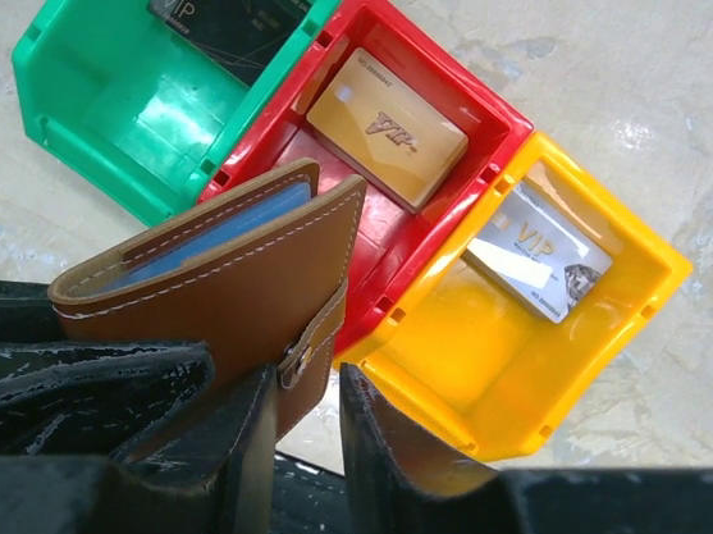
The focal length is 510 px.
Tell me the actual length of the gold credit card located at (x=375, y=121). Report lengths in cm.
roughly 9.0 centimeters
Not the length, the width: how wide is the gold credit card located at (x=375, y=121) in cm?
roughly 5.5 centimeters
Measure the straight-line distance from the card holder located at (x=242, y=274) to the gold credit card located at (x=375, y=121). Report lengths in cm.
roughly 23.1 centimeters
